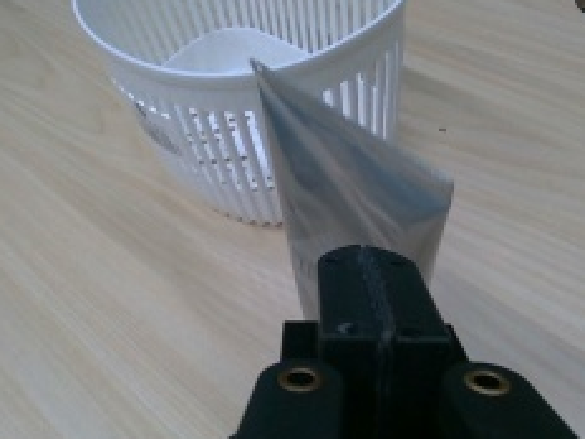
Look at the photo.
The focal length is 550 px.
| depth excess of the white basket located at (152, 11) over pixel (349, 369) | 24 centimeters. |
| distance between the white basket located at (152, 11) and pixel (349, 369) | 29 centimeters. |
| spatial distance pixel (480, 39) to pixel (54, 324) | 31 centimeters. |
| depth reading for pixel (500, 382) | 7 centimeters. |
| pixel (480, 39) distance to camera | 36 centimeters. |
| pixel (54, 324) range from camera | 27 centimeters. |
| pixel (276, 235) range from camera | 28 centimeters. |
